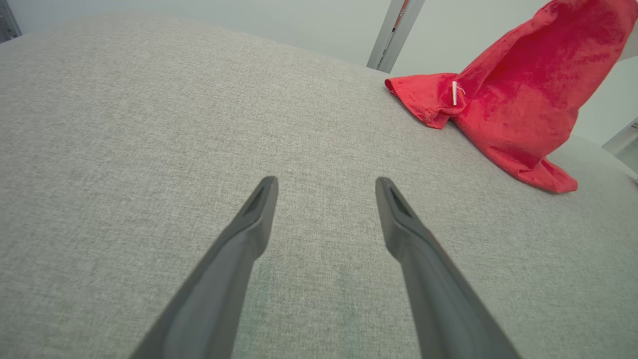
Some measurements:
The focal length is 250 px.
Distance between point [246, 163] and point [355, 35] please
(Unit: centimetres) around 59.0 cm
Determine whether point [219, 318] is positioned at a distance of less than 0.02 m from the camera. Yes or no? no
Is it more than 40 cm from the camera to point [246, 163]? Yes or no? no
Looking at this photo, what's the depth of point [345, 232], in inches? around 6.6 in
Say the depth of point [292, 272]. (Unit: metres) around 0.142 m
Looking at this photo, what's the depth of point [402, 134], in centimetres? around 26.3 cm
